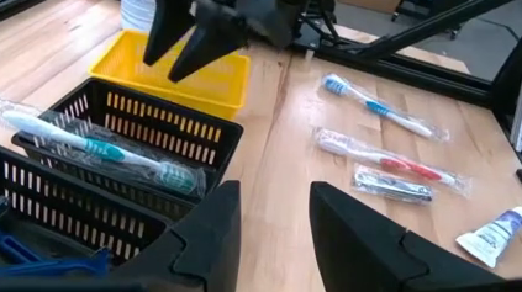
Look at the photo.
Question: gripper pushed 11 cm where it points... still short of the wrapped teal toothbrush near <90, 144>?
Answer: Yes

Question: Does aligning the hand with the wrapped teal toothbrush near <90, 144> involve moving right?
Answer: No

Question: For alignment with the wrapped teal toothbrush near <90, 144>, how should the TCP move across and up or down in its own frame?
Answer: 12.8 cm to the left, then 5.9 cm down

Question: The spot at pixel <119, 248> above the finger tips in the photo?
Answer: No

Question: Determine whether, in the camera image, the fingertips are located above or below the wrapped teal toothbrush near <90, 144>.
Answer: Below

